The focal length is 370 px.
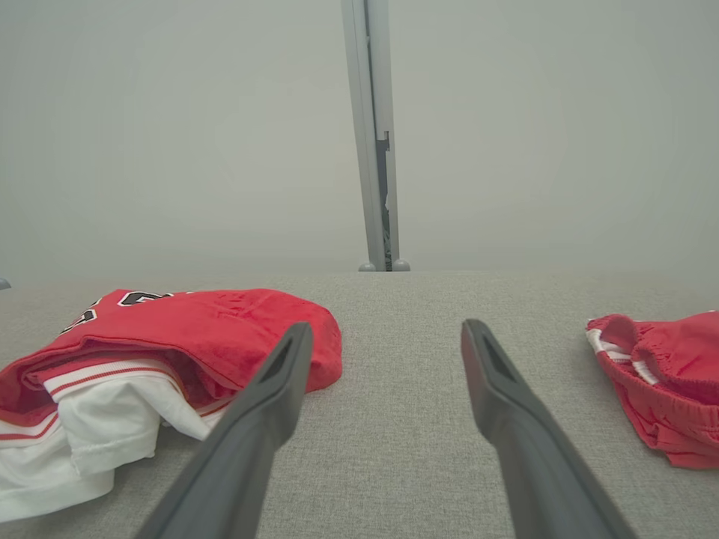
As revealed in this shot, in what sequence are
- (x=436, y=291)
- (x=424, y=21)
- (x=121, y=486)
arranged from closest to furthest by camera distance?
1. (x=121, y=486)
2. (x=436, y=291)
3. (x=424, y=21)

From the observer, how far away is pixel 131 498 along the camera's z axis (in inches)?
9.27

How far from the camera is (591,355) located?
0.305 m

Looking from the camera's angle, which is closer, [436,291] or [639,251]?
[436,291]

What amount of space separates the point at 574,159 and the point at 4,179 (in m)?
1.186

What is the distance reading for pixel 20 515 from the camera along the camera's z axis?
0.202 metres

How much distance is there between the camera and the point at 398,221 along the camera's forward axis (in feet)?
2.564

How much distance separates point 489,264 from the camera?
790 millimetres

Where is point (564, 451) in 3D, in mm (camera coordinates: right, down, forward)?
(37, 33, 62)

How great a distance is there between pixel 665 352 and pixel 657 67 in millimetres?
583

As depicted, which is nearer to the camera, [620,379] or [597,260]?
[620,379]

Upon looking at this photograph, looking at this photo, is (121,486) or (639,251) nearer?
(121,486)

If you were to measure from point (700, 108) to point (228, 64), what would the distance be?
81.5 centimetres

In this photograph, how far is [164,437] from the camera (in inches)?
10.74

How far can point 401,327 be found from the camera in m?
0.367

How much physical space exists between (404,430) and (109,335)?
19.9cm

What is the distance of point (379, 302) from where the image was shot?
420mm

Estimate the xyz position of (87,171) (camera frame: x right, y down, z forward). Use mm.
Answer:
(-570, -205, 815)

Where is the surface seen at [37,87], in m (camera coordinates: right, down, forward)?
(-0.616, -0.349, 0.746)

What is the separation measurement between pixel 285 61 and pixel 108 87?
346mm

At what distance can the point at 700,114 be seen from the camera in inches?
23.58

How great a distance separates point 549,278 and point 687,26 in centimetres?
48.9

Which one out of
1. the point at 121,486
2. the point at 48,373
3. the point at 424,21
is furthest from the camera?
the point at 424,21
